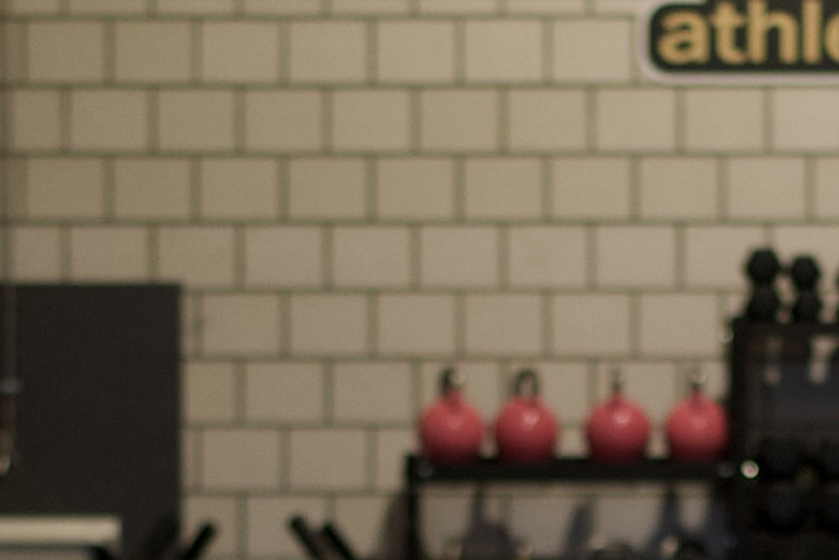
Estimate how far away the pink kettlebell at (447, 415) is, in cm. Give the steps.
Edge pixels: (451, 366), (451, 464)
Real size: about 31.1 cm
Size in pixels = 464 - 366 = 98 px
Focal length: about 2400 px
Depth = focal length * real size / size in pixels = 2400 * 31.1 / 98 = 761.6 cm
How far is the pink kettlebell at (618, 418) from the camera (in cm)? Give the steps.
Edge pixels: (615, 372), (615, 463)
Real size: about 29.2 cm
Size in pixels = 463 - 372 = 91 px
Depth = focal length * real size / size in pixels = 2400 * 29.2 / 91 = 770.1 cm
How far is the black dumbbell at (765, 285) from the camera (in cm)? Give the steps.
Edge pixels: (763, 247), (761, 322)
Real size: about 24.1 cm
Size in pixels = sqrt((763 - 761)^2 + (322 - 247)^2) = 75 px
Depth = focal length * real size / size in pixels = 2400 * 24.1 / 75 = 771.2 cm
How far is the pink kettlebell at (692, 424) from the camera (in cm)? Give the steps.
Edge pixels: (693, 374), (693, 462)
Real size: about 28.3 cm
Size in pixels = 462 - 374 = 88 px
Depth = focal length * real size / size in pixels = 2400 * 28.3 / 88 = 771.8 cm
